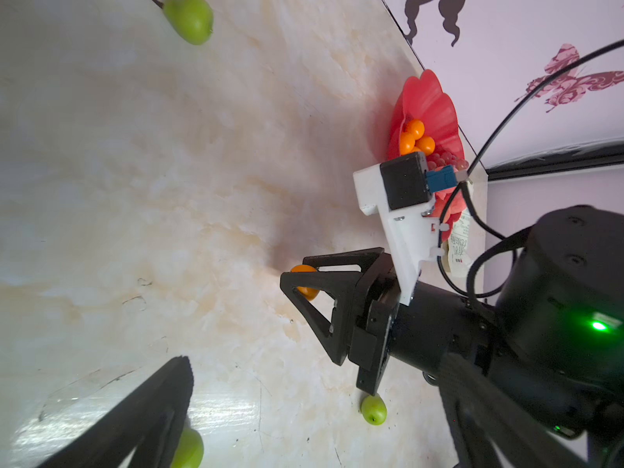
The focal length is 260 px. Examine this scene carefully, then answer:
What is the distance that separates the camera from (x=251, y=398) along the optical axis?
0.246m

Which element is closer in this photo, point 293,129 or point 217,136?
point 217,136

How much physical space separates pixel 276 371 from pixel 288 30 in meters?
0.335

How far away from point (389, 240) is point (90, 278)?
196mm

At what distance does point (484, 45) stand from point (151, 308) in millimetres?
679

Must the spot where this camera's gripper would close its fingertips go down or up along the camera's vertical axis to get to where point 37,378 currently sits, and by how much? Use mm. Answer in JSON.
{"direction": "down", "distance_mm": 30}

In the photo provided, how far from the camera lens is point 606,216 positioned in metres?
0.125

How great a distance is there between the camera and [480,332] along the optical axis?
164 millimetres

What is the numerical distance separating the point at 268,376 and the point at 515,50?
689 millimetres

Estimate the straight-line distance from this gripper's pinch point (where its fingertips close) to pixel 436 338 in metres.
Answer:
0.112

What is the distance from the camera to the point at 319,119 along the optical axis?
0.309 metres

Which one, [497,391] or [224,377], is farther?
[224,377]

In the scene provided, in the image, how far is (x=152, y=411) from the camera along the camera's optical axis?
0.251 feet

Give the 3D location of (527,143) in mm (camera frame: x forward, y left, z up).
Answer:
(732, -613, 241)

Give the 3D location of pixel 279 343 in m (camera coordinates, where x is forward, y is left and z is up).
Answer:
(0.268, 0.032, -0.102)

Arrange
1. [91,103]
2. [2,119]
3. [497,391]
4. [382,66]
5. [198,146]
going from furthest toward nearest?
1. [382,66]
2. [198,146]
3. [91,103]
4. [2,119]
5. [497,391]

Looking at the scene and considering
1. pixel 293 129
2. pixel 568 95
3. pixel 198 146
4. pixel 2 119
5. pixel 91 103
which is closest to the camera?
pixel 2 119

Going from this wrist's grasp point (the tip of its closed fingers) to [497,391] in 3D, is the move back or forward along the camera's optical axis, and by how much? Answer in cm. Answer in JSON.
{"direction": "back", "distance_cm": 2.2}

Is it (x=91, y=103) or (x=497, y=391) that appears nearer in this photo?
(x=497, y=391)

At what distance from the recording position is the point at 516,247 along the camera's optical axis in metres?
0.149

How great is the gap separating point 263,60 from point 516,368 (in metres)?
0.306

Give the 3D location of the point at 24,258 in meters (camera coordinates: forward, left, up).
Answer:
(0.149, 0.162, -0.013)

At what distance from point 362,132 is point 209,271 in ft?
0.883

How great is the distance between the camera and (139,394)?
0.074 metres

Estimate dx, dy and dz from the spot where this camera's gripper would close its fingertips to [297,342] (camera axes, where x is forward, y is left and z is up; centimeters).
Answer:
(18.7, 1.5, -6.0)

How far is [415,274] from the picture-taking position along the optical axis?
0.184m

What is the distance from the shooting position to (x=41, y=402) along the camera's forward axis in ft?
0.509
